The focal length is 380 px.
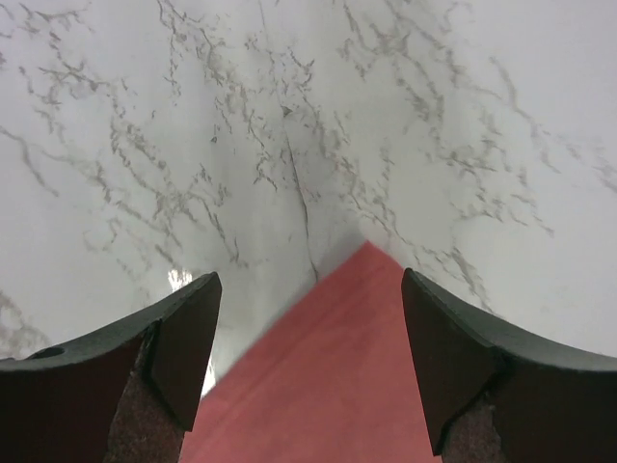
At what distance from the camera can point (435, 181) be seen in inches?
7.53

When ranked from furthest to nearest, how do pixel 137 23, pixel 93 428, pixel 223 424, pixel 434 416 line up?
1. pixel 223 424
2. pixel 137 23
3. pixel 434 416
4. pixel 93 428

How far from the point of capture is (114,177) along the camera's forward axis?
0.17 meters

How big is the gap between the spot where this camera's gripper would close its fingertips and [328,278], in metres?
0.04

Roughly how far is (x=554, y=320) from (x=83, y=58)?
0.888 feet

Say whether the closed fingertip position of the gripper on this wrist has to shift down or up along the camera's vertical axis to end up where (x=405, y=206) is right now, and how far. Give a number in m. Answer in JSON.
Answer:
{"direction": "up", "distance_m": 0.032}

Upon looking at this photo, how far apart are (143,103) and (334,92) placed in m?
0.09

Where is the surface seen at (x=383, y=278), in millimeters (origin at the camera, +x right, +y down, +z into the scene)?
(35, 23, 192)

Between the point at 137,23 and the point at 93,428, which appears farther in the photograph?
the point at 137,23

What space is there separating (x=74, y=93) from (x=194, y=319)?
0.416 ft

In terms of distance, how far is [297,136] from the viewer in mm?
181

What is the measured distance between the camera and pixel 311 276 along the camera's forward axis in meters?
0.19

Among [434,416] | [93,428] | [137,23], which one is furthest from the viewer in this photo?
[137,23]

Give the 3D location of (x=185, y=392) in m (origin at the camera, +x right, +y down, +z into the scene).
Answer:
(-0.036, 0.045, 0.106)

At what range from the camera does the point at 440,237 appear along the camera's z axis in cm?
19.4

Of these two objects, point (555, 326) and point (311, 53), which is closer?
point (311, 53)

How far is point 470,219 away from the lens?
0.640 feet

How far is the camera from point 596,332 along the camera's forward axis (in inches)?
8.24

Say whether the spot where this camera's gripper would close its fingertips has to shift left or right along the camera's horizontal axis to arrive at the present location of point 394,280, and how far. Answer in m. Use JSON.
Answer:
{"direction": "right", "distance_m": 0.043}

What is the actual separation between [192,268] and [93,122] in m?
0.08

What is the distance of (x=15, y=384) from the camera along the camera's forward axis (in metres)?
0.05

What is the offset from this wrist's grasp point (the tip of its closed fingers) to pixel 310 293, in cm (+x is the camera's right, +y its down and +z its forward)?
(0.0, 1.2, 4.0)

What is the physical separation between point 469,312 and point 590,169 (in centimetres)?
15.8

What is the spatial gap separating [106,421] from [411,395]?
168 millimetres

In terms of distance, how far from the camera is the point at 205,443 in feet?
0.62

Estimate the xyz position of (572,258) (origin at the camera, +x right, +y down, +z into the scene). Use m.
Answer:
(0.140, 0.014, 0.204)

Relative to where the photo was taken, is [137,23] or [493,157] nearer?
[137,23]
